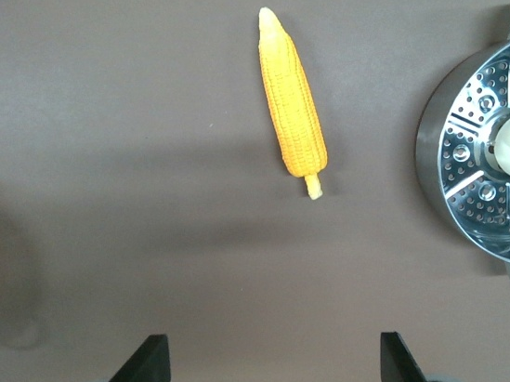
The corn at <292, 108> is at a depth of 14.8 inches.
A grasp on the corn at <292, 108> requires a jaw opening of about 1.8 inches.
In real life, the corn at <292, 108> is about 8.1 inches long.
